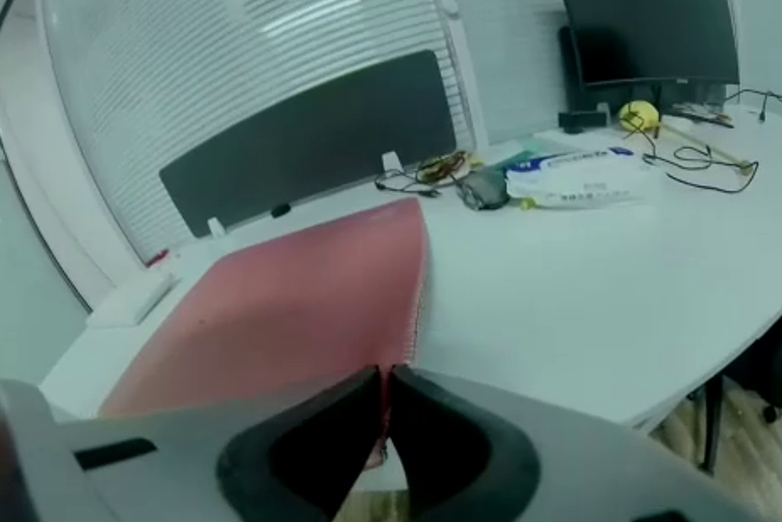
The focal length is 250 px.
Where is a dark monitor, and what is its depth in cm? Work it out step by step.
Position in the image: (325, 139)
Edge pixels: (291, 96), (323, 191)
Span in pixels = √((323 - 291)² + (191 - 96)²) = 100 px
Physical span ≈ 23.3 cm
Depth = focal length · physical span / span in pixels = 250 · 23.3 / 100 = 58.2 cm
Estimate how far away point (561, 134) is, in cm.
43.5
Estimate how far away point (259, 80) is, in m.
0.519
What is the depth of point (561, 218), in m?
0.250
